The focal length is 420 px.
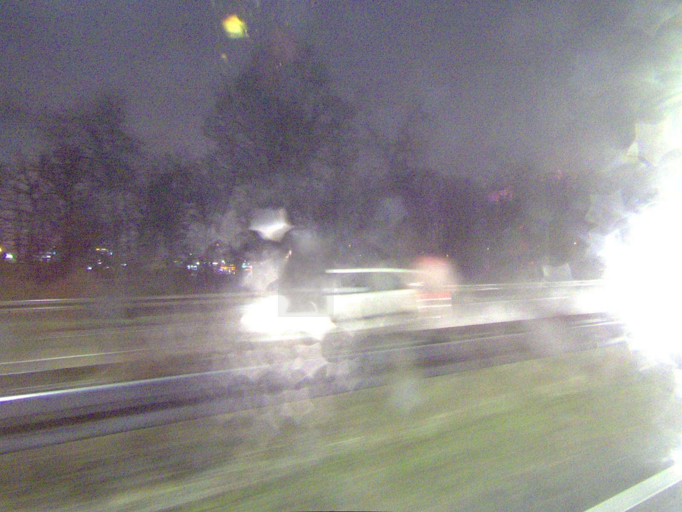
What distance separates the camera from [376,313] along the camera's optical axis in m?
8.43

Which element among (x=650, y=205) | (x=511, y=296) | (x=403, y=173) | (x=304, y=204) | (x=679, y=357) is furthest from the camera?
(x=650, y=205)

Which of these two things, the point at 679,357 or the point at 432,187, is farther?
the point at 432,187

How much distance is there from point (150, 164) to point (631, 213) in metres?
38.5

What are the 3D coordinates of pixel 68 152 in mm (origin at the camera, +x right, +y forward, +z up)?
(-16977, 26322, 6156)

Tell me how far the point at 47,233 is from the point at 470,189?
136 ft

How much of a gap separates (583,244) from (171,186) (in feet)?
103

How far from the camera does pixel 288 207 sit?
25558 mm

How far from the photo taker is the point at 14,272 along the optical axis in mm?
16451

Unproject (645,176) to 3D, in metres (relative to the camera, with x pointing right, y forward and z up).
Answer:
(26.37, 36.13, 6.55)

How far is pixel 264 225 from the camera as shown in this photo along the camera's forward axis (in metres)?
25.8

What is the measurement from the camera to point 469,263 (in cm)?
2485

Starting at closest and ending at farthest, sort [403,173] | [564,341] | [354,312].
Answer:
[564,341]
[354,312]
[403,173]

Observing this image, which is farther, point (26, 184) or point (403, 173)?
point (26, 184)

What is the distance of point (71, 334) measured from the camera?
10.4 meters

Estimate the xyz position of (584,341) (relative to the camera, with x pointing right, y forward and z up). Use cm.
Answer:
(303, 519, -102)

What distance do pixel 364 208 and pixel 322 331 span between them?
19744 mm

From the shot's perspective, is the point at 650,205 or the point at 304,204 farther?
the point at 650,205

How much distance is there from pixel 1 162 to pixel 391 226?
33547 millimetres

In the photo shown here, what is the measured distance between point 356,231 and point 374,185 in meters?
3.34

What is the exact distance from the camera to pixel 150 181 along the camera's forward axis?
2830cm

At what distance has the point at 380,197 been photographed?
26.2 m

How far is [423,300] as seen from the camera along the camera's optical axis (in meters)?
9.18
